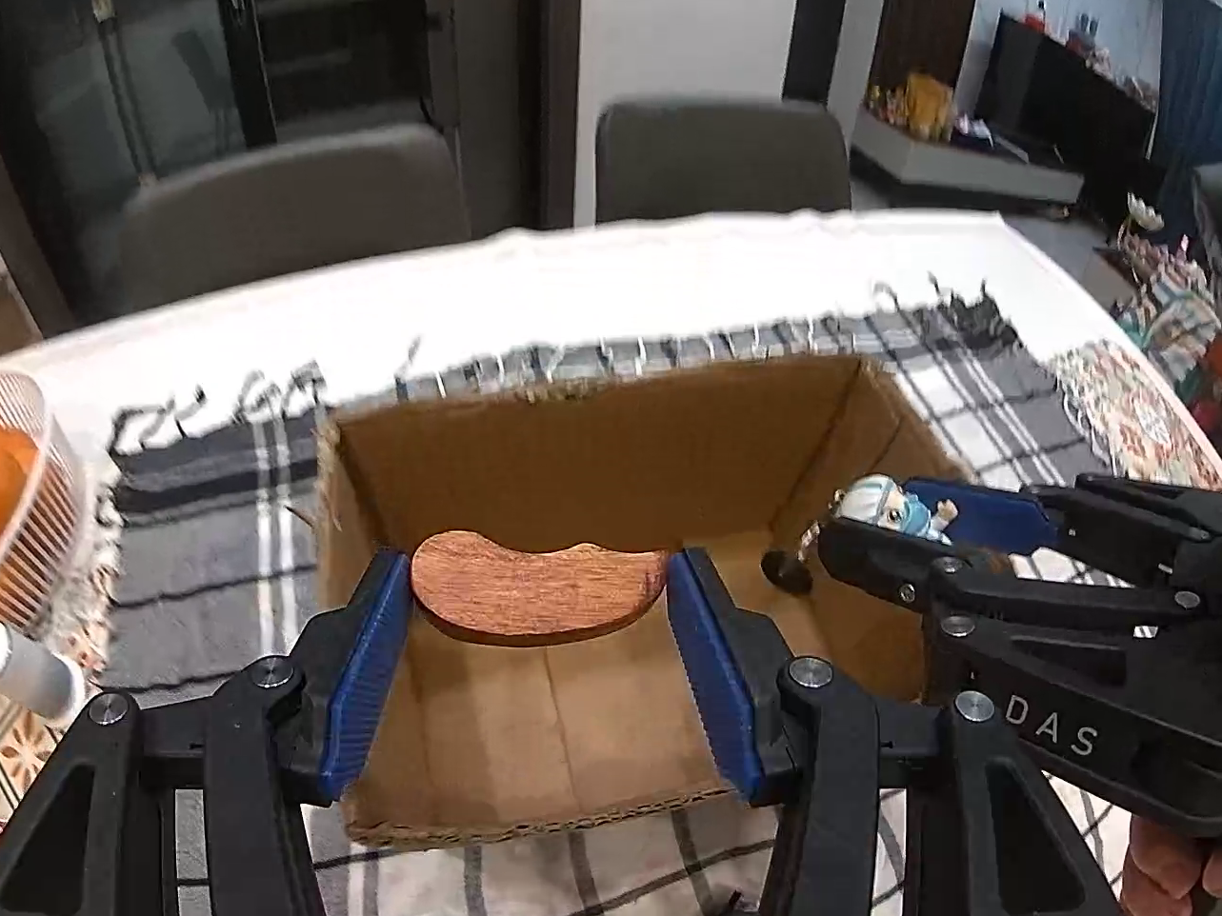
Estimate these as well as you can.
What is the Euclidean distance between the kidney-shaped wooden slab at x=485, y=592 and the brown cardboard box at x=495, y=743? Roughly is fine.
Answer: 18 centimeters
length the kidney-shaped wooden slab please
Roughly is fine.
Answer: 5 centimeters
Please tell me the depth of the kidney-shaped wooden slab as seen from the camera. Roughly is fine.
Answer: 12 centimeters
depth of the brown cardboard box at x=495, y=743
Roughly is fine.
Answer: 25 centimeters
